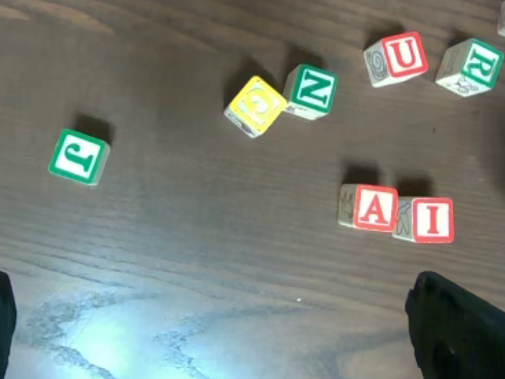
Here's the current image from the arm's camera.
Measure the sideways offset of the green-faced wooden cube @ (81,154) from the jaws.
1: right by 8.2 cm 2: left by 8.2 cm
2
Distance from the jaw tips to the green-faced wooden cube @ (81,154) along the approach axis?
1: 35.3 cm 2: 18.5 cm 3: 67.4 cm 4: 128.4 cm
2
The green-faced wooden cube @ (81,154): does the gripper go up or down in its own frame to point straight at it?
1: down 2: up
1
